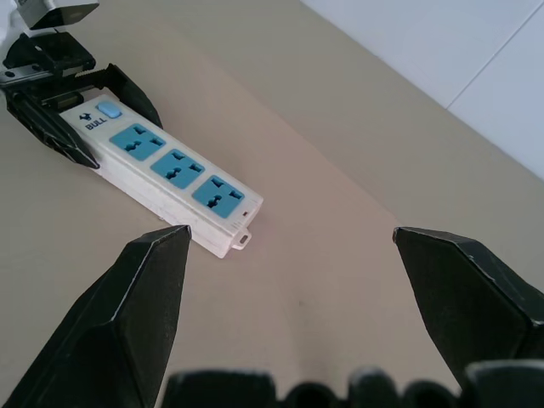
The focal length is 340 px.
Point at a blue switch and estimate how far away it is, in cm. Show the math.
Pixel: (108, 108)
Opposite edges: (99, 102), (119, 116)
Size in the image = √((119 − 99)² + (116 − 102)²) = 24 px
True size ≈ 2.0 cm
Distance from the camera = focal length × true size / size in the image = 340 × 2.0 / 24 = 28.3 cm
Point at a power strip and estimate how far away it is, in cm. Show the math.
Pixel: (142, 161)
Opposite edges: (69, 110), (250, 233)
Size in the image = √((250 − 69)² + (233 − 110)²) = 219 px
True size ≈ 17.9 cm
Distance from the camera = focal length × true size / size in the image = 340 × 17.9 / 219 = 27.8 cm
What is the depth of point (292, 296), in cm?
29.1
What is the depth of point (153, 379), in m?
0.07
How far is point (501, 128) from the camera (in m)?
0.59
